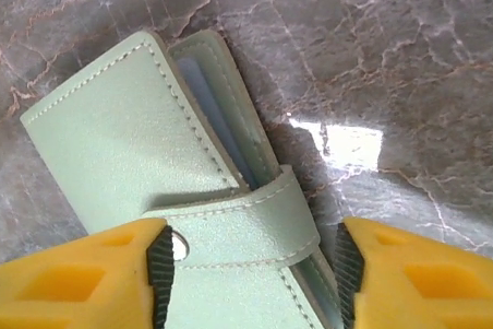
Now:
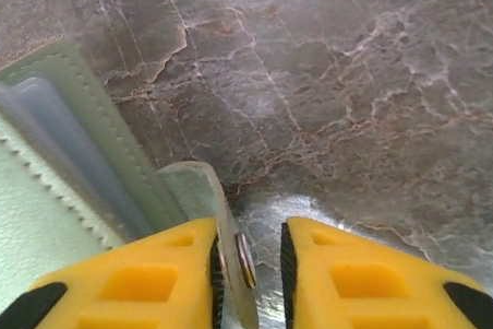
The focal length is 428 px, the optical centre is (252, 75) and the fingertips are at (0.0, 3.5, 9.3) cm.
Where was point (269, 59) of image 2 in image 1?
[287, 13]
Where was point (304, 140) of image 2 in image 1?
[319, 89]
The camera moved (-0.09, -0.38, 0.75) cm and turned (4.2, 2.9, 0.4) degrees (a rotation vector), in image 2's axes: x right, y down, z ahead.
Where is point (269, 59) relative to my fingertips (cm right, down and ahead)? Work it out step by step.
Same point in image 1: (287, 13)
Lens distortion: small
Corrected for the turn = (287, 13) rotated by (-4.2, -2.9, -0.4) degrees = (265, 45)
Disparity in y = 45 - 59 = -14 px
Pixels from centre = 45 - 75 = -30 px
Depth = (focal length × move down - pixels from centre × move ahead) / disparity = (428 × (-0.38) - (-30) × 0.75) / (-14) = (-162.64 - (-22.5)) / (-14) = -140.14 / (-14) = 10.0 cm
Right of the camera = (x - centre x) × depth / focal length = (269 - 252) × 10.0 / 428 = 0.4 cm
Down from the camera = (y - centre y) × depth / focal length = (59 - 75) × 10.0 / 428 = -0.4 cm
Offset = (right, down, depth) - fingertips = (0.4, -0.4, 10.0) - (0.0, 3.5, 9.3) = (0.4, -3.9, 0.7) cm
Would closing now pinch that exact spot? no
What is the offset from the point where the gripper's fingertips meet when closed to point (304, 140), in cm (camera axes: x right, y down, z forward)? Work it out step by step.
Same point in image 1: (319, 89)
Lens distortion: small
Corrected for the turn = (319, 89) rotated by (-4.2, -2.9, -0.4) degrees = (297, 120)
Disparity in y = 120 - 140 = -20 px
Pixels from centre = 120 - 75 = 45 px
Depth = (focal length × move down - pixels from centre × move ahead) / disparity = (428 × (-0.38) - 45 × 0.75) / (-20) = (-162.64 - 33.75) / (-20) = -196.39 / (-20) = 9.8 cm
Right of the camera = (x - centre x) × depth / focal length = (304 - 252) × 9.8 / 428 = 1.2 cm
Down from the camera = (y - centre y) × depth / focal length = (140 - 75) × 9.8 / 428 = 1.5 cm
Offset = (right, down, depth) - fingertips = (1.2, 1.5, 9.8) - (0.0, 3.5, 9.3) = (1.2, -2.0, 0.5) cm
Would closing now pinch that exact spot? maybe
